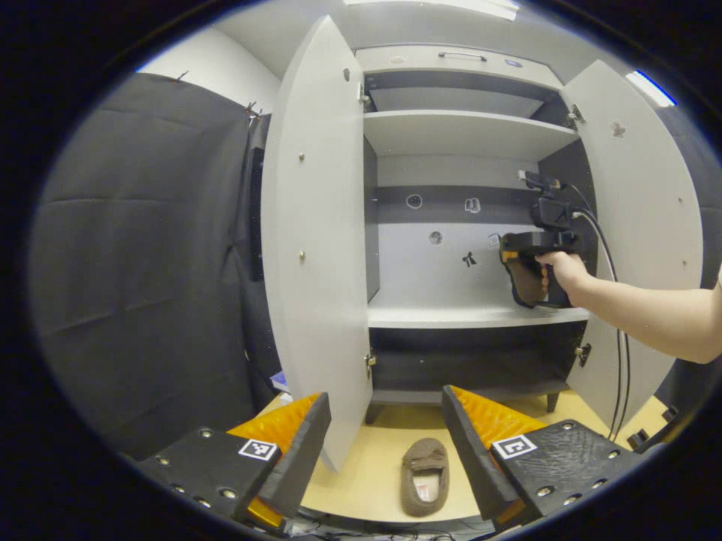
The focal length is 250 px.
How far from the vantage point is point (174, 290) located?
28.07 inches

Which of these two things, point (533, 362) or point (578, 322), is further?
point (533, 362)

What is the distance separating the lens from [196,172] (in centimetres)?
80.9

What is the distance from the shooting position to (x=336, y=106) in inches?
9.92

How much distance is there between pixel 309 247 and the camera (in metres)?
0.21

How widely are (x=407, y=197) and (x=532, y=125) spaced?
1.334 feet

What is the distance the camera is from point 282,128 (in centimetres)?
14.9

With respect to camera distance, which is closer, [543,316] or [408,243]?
[543,316]

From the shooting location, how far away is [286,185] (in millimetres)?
168

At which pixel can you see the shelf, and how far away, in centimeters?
[438, 315], 40.6 centimeters

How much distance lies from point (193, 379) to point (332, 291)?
0.91 metres

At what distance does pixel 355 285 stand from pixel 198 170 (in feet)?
3.37

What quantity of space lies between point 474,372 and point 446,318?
220 millimetres

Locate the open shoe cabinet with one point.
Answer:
(469, 135)

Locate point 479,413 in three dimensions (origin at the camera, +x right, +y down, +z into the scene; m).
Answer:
(0.061, 0.086, 0.093)

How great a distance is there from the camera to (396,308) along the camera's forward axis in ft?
1.55

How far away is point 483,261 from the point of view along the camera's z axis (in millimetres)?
604

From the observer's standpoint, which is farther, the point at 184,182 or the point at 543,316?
the point at 184,182

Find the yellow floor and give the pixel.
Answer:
[363,481]

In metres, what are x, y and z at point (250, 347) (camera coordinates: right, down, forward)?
(-0.546, 0.420, 1.025)
